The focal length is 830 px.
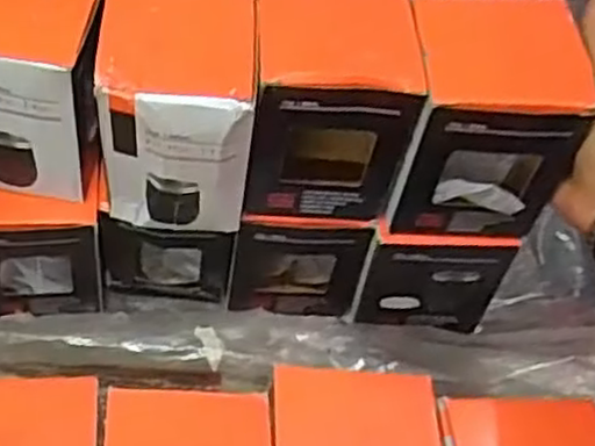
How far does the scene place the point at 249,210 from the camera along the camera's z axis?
0.53 m

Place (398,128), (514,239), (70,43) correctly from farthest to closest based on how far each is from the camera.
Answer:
(514,239) > (398,128) > (70,43)

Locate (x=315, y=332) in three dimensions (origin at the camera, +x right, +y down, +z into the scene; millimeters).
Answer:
(10, 73, 564)

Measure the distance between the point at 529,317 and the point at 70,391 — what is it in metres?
0.37

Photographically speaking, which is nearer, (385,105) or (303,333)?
(385,105)

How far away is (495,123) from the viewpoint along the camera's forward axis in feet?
1.53

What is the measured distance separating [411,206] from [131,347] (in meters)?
0.20

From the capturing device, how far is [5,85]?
1.435 feet

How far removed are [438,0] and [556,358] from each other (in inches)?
9.87

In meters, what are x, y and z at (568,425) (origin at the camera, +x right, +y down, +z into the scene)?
(0.150, 0.114, 0.506)

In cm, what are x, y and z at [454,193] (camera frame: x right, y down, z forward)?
(9.1, -1.8, 51.2)

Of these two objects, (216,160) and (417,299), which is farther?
(417,299)

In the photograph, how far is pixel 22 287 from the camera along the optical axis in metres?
0.57

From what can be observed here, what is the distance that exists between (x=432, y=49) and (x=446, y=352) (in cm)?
21.8

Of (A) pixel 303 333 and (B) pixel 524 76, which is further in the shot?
(A) pixel 303 333

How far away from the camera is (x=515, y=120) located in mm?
464

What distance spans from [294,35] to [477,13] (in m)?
0.11

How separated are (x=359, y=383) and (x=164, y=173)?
0.529 ft

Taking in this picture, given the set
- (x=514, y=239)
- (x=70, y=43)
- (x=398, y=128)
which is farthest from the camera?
(x=514, y=239)

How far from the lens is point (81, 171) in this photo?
0.51 metres

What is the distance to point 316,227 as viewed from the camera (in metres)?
0.55

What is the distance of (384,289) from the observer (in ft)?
1.98

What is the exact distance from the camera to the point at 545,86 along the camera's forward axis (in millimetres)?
465
